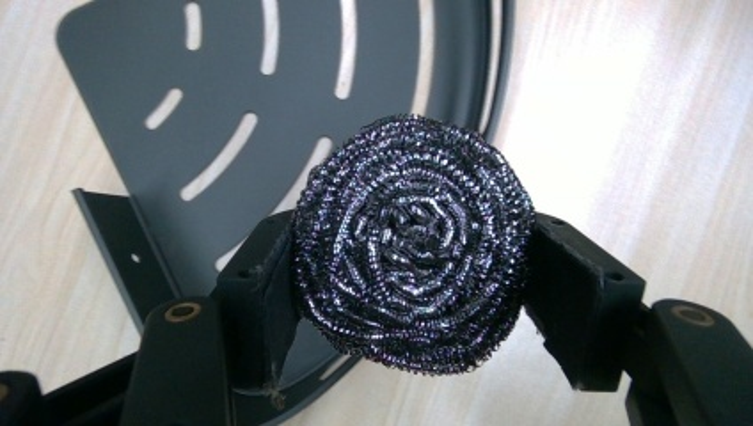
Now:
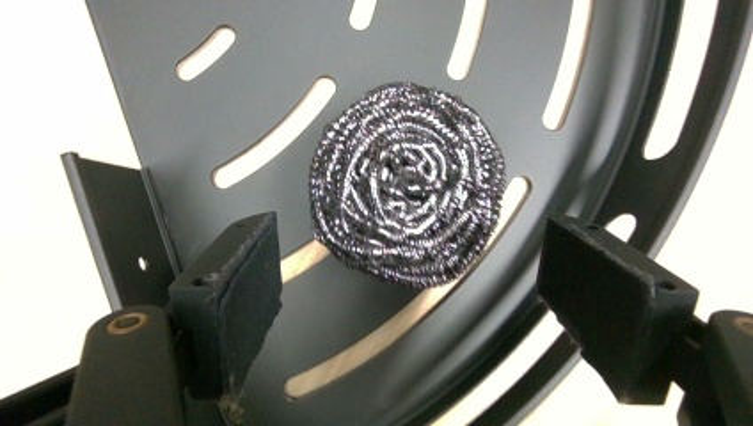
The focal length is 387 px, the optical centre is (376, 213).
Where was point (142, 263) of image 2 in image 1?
[136, 258]
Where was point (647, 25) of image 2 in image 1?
[479, 38]
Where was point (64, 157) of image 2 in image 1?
[74, 192]
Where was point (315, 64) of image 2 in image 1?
[241, 104]
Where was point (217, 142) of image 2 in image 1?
[179, 170]
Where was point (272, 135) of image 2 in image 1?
[217, 159]
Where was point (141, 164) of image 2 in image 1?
[128, 192]
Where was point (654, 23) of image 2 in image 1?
[484, 36]
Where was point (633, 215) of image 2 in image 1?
hidden
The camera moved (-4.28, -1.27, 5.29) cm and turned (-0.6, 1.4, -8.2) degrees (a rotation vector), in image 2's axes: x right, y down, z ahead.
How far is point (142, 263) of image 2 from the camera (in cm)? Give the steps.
In image 1: (136, 258)
Lens distortion: small
Without the rotation = (136, 258) rotated by (0.6, -1.4, 8.2) degrees = (119, 219)
Shift in y = 219 − 263 = -44 px
Pixels from centre = 219 − 213 = 6 px
Depth = (focal length × move down − pixels from centre × move ahead) / shift = (387 × (-1.27) − 6 × 5.29) / (-44) = (-491.49 − 31.74) / (-44) = -523.23 / (-44) = 11.9 cm
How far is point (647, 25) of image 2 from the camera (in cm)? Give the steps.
In image 1: (479, 38)
Lens distortion: small
Without the rotation = (479, 38) rotated by (0.6, -1.4, 8.2) degrees = (493, 50)
Shift in x = 493 − 647 = -154 px
Pixels from centre = 493 − 376 = 117 px
Depth = (focal length × move right − pixels from centre × move ahead) / shift = (387 × (-4.28) − 117 × 5.29) / (-154) = (-1656.36 − 618.93) / (-154) = -2275.29 / (-154) = 14.8 cm
